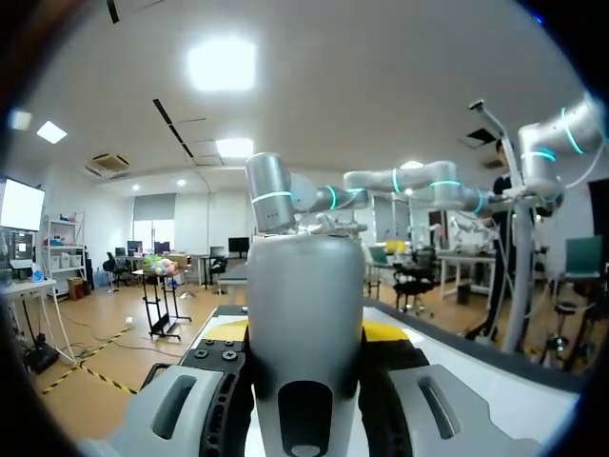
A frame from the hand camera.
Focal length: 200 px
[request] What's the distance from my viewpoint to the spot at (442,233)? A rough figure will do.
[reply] Roughly 16 feet.
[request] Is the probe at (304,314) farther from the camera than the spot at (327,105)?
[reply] nope
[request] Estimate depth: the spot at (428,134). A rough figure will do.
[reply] Depth: 8 feet.
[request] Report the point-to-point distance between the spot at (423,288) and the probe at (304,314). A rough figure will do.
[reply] Just about 9 feet.
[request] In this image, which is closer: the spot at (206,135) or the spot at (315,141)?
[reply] It looks like the spot at (206,135) is nearer.
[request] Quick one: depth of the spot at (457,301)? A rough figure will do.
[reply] Roughly 8 feet.
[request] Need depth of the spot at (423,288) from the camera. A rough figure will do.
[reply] Looks like 7 feet.
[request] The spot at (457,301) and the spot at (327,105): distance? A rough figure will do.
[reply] It comes to 11 feet.
